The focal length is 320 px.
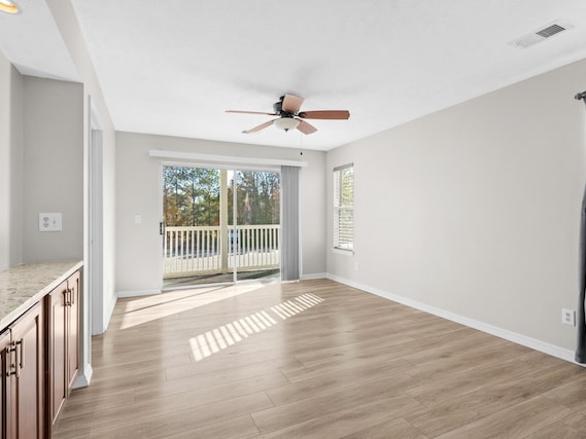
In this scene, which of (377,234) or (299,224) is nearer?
(377,234)

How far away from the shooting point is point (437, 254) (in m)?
3.95

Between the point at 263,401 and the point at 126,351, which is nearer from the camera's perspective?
the point at 263,401

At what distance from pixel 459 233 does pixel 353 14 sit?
2624 mm

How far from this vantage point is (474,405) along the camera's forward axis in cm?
209

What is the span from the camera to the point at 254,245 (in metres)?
5.75

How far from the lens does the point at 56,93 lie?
2.11 meters

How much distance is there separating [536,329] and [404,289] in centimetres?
158

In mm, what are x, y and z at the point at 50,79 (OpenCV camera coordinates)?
(-1616, -935, 2105)

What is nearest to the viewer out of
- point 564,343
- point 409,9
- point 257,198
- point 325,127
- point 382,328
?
point 409,9

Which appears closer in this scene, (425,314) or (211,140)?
(425,314)

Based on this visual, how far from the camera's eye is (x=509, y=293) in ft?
10.5

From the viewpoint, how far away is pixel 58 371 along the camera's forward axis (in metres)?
1.70

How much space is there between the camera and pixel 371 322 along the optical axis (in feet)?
12.1

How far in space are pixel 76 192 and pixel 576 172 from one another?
3793mm

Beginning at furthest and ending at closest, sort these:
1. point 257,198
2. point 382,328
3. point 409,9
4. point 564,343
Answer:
point 257,198 > point 382,328 > point 564,343 > point 409,9

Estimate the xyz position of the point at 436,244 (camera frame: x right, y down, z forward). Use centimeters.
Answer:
(171, 30, 396)

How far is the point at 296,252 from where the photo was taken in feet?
19.2

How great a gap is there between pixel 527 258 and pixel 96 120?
4.17 m

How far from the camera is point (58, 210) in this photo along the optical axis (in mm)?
2092

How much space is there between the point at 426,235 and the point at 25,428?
3.97 metres

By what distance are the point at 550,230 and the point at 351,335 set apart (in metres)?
1.99

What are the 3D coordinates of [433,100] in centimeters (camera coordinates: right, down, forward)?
(152, -130, 358)
